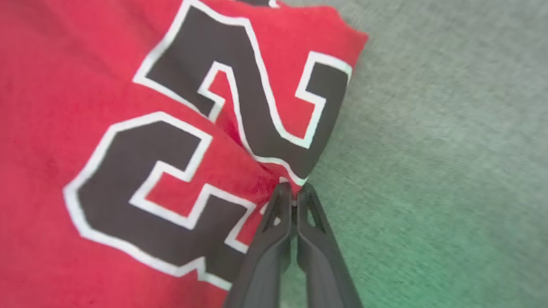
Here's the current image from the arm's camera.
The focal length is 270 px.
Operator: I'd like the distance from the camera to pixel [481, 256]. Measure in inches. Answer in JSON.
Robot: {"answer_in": 3.6}
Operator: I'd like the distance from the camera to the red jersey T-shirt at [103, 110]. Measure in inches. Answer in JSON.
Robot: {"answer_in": 4.4}
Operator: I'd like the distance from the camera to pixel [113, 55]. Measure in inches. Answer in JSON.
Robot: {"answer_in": 4.5}
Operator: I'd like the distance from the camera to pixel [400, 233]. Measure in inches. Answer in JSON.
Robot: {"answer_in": 3.9}
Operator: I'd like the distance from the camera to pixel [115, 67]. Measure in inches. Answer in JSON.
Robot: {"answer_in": 4.5}
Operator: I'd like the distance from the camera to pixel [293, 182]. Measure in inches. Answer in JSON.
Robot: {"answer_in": 3.9}
